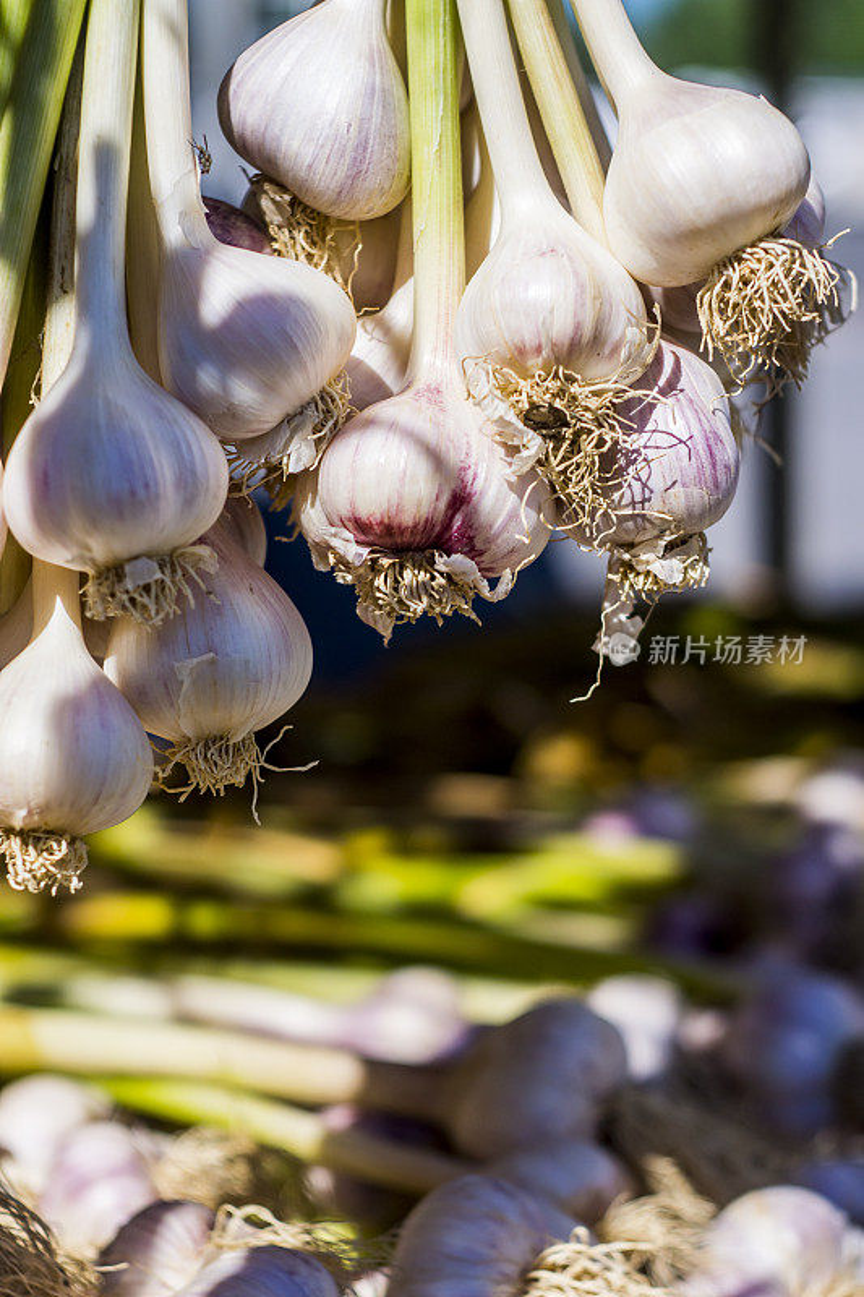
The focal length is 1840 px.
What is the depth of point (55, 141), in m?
0.41
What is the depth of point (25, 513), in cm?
37.0
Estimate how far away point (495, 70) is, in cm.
41.3
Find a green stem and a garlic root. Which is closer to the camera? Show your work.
Green stem: at (290, 1134), depth ≈ 62.3 cm
Garlic root: at (770, 310), depth ≈ 40.0 cm
Comparison: 40.0 < 62.3
Closer: garlic root
